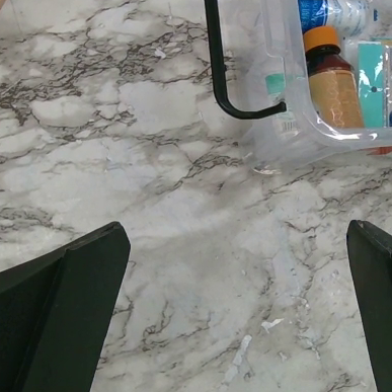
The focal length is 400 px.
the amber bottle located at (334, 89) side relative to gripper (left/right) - Right
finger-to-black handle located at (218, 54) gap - 12.4 cm
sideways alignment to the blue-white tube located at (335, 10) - Right 7.4 cm
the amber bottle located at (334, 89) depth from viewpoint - 29.7 cm
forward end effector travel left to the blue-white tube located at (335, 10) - 23.0 cm
